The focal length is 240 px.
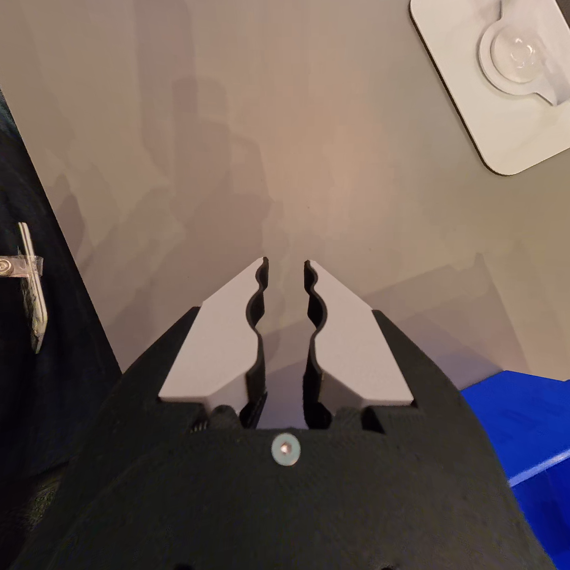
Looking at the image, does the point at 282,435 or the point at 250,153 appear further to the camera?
the point at 250,153

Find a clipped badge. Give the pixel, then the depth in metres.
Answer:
(31, 277), 0.188 metres

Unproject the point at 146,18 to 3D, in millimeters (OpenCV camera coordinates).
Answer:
(-134, -258, 231)

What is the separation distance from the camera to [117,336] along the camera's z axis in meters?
0.213

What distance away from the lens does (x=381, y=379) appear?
0.068 m

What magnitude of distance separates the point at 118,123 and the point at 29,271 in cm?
15.2

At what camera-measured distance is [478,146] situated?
0.254 m

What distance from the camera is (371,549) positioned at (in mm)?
38

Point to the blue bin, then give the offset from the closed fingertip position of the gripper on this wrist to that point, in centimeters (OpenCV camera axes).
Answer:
[524, 432], offset (16.0, 11.4, 0.8)

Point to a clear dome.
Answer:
(518, 55)

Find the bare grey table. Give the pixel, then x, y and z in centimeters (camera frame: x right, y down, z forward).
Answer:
[246,123], at (-3.8, -15.9, 23.6)

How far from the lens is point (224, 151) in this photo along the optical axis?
23.2 cm

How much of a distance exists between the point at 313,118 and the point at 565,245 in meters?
0.303

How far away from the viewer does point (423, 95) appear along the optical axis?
255 mm

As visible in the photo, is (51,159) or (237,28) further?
(237,28)

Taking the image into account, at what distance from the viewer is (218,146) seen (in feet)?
0.760

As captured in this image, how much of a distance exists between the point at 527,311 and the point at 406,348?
277mm

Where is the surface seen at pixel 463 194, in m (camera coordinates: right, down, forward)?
(0.189, -0.095, 0.253)

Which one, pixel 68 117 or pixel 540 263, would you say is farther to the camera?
pixel 540 263

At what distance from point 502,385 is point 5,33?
558mm

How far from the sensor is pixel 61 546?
0.125 ft
